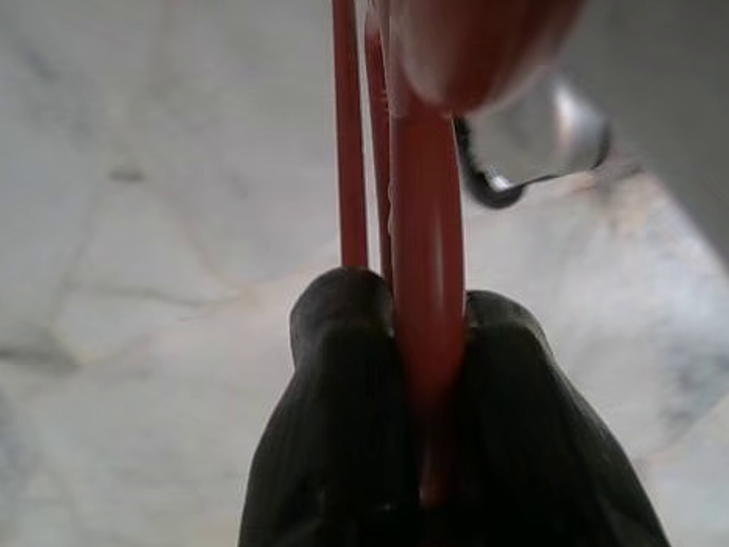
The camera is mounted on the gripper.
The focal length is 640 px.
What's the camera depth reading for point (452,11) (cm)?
7.4 centimeters

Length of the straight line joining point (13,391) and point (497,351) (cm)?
78.1 centimeters

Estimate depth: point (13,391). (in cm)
72.2 centimeters

